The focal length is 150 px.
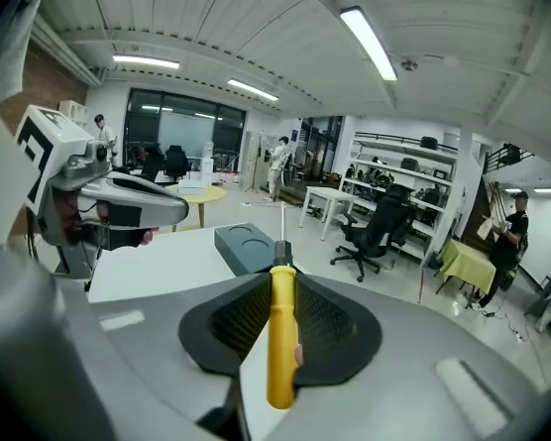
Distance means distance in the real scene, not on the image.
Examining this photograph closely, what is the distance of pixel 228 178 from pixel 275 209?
7.027ft

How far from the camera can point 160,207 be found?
0.12m

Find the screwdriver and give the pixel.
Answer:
[280, 328]

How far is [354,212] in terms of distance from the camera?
3.23m

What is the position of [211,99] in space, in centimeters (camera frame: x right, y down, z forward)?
(-198.6, -355.3, 348.3)

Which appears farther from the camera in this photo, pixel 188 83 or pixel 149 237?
pixel 188 83

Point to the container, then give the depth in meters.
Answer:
(251,246), 0.458 meters

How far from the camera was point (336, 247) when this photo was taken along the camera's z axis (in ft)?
7.35

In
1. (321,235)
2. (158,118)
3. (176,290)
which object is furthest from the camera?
(158,118)

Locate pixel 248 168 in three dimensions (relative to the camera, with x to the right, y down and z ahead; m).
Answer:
(-0.866, -1.598, 4.474)

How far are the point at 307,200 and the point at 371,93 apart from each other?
264.8 centimetres

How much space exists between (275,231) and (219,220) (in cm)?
95.0

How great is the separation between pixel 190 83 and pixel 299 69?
3073 millimetres

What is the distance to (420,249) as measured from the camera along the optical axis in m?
2.08

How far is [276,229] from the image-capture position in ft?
8.29

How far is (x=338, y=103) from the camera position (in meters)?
2.98

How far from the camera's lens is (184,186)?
116.2 centimetres

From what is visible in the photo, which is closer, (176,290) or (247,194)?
(176,290)

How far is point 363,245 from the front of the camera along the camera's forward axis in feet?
4.80
